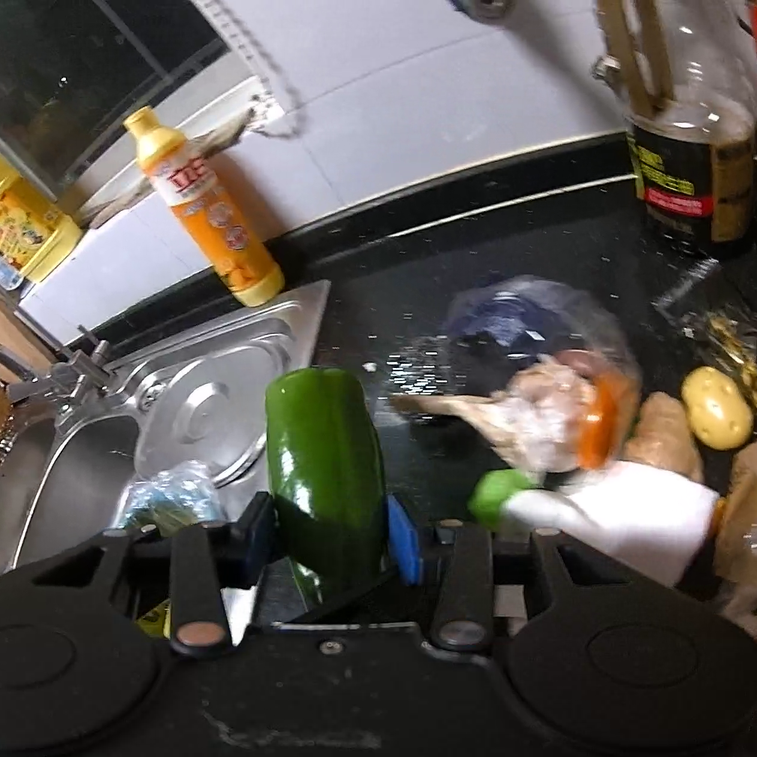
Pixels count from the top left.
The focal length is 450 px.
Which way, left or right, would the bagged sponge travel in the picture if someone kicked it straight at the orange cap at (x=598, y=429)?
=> Right.
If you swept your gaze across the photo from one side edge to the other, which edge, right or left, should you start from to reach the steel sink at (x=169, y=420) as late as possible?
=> Right.
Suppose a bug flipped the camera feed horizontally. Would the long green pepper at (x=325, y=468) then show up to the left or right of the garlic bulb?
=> Right.
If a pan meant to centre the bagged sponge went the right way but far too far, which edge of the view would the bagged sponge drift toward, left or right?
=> Right.
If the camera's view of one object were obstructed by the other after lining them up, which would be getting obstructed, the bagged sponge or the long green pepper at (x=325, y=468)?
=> The bagged sponge.
